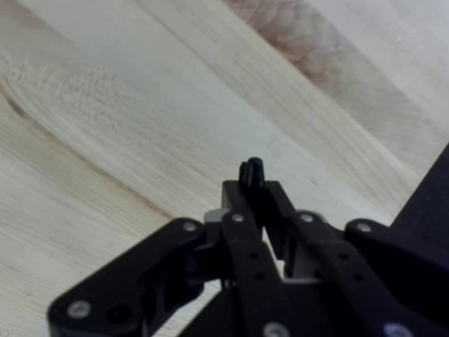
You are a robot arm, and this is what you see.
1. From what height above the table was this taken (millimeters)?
Roughly 244 millimetres
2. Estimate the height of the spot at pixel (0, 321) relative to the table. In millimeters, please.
Roughly 0 millimetres
